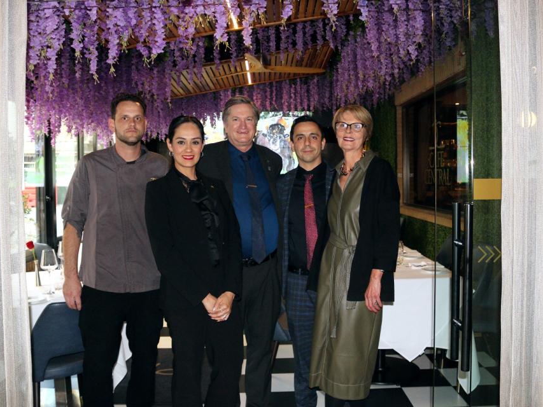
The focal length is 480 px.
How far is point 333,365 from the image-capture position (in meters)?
2.17

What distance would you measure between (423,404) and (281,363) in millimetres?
1127

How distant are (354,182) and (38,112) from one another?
17.5 ft

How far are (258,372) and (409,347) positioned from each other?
3.42 ft

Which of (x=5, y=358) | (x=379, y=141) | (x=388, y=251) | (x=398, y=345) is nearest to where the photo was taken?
(x=5, y=358)

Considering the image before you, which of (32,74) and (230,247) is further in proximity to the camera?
(32,74)

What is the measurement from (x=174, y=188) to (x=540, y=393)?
5.27 feet

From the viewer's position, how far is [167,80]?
20.1ft

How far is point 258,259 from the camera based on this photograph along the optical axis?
2.39m

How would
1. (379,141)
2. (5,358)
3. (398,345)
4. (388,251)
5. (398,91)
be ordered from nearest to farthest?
(5,358) → (388,251) → (398,345) → (398,91) → (379,141)

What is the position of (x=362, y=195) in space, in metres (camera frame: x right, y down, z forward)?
(0.41, -0.04, 2.19)

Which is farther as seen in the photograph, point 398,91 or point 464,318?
point 398,91

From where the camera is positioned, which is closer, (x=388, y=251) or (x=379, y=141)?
(x=388, y=251)

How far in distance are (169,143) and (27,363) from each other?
1.10 metres

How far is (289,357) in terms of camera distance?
3.79 meters

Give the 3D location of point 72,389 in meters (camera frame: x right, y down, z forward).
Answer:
(-1.30, 1.22, 3.15)

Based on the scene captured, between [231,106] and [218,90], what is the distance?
18.8 ft

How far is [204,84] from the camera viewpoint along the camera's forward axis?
23.9 feet

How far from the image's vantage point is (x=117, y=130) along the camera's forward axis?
240 centimetres

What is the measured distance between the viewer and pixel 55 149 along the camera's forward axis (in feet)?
24.3

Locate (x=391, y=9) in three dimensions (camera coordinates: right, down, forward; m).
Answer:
(1.02, -1.66, 4.14)

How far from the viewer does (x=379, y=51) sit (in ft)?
16.8

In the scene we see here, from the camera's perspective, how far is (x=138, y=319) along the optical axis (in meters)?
2.35
